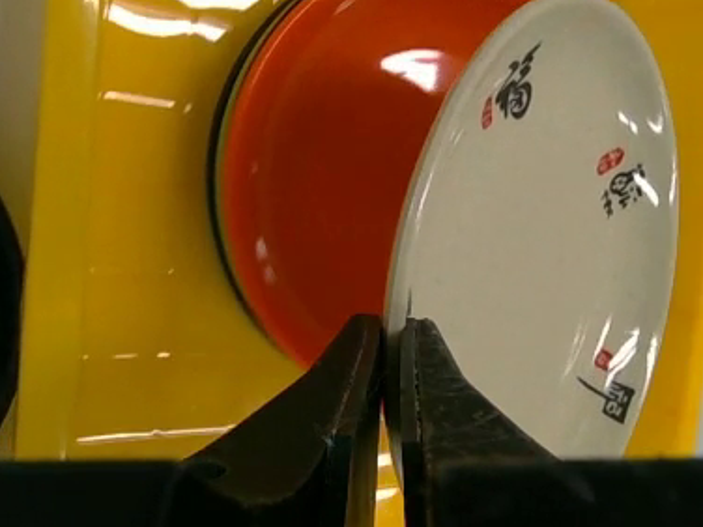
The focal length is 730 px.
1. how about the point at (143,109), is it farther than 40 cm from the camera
no
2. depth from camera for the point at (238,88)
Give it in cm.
20.5 cm
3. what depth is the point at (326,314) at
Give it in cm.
22.8 cm
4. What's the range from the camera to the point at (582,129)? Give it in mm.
168 mm
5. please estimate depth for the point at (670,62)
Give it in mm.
287 mm
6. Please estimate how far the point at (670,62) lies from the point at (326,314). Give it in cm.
17.9 cm
